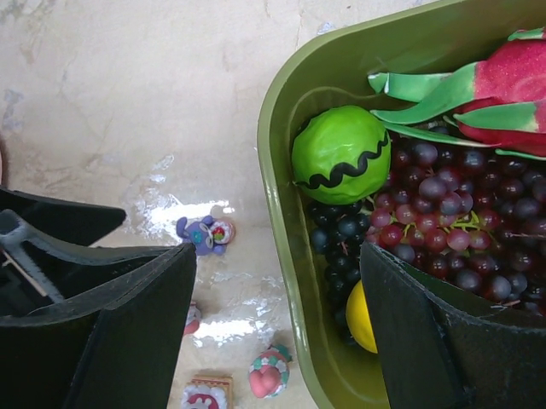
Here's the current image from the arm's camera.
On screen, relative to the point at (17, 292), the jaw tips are higher.
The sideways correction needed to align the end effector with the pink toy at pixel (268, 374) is 1cm to the left.
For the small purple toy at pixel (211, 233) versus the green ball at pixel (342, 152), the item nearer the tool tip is the green ball.
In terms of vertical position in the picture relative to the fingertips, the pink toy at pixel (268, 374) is further down.
